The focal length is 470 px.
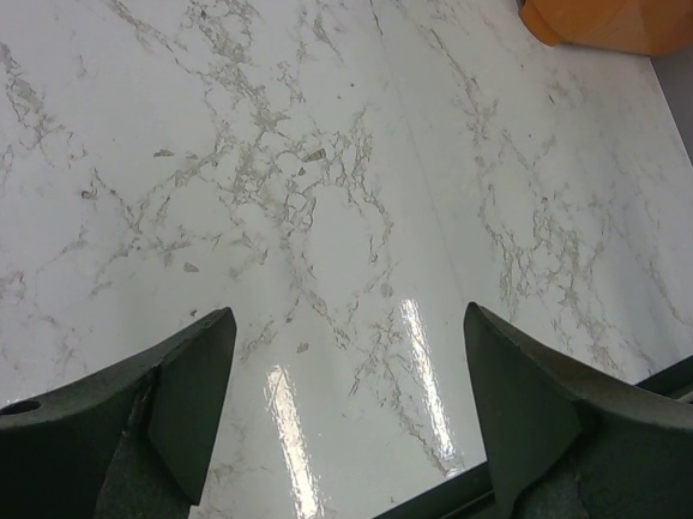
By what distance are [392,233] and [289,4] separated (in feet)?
0.793

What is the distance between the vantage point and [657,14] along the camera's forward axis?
1.892ft

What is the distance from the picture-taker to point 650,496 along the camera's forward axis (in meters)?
0.058

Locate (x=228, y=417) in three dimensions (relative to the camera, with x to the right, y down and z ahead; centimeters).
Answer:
(-8.4, 11.2, 33.3)

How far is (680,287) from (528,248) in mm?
273

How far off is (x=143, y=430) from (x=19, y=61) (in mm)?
358

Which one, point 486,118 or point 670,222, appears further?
point 670,222

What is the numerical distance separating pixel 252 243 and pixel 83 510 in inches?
12.18

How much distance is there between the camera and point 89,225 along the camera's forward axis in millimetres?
324

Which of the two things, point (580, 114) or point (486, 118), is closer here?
point (486, 118)

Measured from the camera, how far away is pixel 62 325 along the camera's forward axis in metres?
0.303

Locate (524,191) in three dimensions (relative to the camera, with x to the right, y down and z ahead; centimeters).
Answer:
(20.0, -7.7, 52.4)

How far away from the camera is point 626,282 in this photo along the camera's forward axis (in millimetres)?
563

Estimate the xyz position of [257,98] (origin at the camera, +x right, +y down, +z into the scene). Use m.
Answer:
(-0.077, -0.139, 0.406)

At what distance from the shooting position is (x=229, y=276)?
358mm

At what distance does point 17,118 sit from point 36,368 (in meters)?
0.171

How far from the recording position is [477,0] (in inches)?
22.65

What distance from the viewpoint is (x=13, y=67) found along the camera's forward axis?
1.077 ft

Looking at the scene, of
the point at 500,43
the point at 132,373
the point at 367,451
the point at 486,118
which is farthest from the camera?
the point at 500,43

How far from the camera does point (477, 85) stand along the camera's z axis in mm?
535

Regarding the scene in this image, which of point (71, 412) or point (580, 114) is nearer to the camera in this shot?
point (71, 412)

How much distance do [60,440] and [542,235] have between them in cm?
52.7

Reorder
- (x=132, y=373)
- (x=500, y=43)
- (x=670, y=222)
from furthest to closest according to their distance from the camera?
1. (x=670, y=222)
2. (x=500, y=43)
3. (x=132, y=373)
